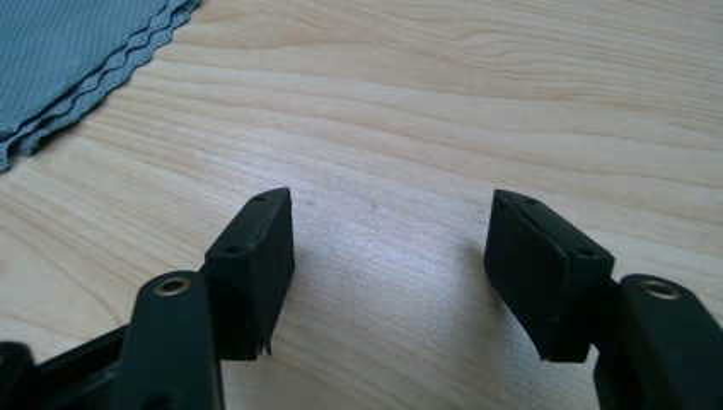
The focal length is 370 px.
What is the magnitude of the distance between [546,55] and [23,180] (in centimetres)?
19.7

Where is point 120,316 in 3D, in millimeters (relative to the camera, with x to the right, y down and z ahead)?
(-65, 30, 99)

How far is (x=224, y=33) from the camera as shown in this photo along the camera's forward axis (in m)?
0.157

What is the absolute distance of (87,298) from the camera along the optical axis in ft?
0.333

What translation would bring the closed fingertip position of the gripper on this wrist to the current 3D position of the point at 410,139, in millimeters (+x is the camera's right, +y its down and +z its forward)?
(8, -29, 17)

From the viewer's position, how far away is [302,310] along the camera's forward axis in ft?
0.330

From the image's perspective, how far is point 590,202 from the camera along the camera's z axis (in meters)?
0.118

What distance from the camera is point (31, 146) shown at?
0.124 metres

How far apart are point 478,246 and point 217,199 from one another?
82 mm

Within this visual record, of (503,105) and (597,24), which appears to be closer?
(503,105)

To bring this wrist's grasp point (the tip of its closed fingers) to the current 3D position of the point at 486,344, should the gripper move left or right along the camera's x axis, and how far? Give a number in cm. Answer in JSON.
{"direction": "right", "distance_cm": 2.4}

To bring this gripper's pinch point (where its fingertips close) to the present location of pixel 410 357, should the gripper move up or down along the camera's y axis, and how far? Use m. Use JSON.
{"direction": "down", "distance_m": 0.033}

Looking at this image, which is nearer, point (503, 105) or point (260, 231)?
point (260, 231)

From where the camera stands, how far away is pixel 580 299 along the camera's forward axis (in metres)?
0.065

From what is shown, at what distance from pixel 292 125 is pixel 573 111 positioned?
0.104 metres

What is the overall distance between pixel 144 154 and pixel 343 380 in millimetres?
98

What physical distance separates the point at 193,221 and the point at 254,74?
65 millimetres

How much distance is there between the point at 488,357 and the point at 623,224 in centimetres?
6.2

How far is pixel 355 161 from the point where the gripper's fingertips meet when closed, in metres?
0.027

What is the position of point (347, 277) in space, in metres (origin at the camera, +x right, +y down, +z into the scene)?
(-0.004, 0.021, 0.105)

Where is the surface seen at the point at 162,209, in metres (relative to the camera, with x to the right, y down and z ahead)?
(-0.062, 0.001, 0.115)

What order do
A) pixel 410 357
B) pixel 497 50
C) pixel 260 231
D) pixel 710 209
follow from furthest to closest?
pixel 497 50 > pixel 710 209 > pixel 410 357 > pixel 260 231

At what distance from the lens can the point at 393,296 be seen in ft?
0.336

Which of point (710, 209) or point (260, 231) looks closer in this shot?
point (260, 231)

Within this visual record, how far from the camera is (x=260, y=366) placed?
0.306ft

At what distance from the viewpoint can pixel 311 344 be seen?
96 millimetres

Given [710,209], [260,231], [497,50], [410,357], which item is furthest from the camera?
[497,50]
